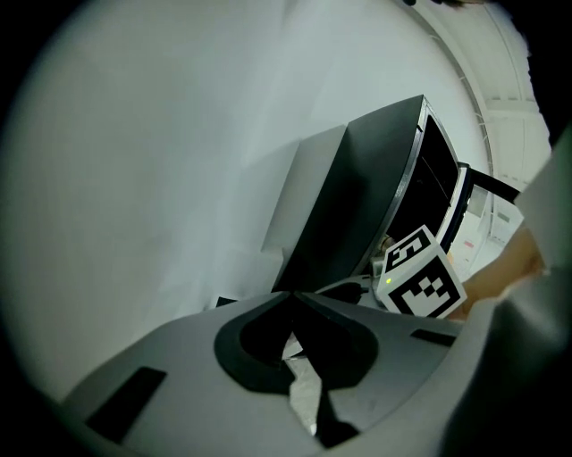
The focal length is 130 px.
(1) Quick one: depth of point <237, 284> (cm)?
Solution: 57.0cm
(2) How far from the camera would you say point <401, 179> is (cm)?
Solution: 23.1cm
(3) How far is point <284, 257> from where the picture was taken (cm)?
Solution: 67.1cm
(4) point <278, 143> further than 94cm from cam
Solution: Nope
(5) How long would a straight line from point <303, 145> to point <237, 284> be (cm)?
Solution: 66.6cm
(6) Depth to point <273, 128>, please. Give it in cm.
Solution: 38.9cm
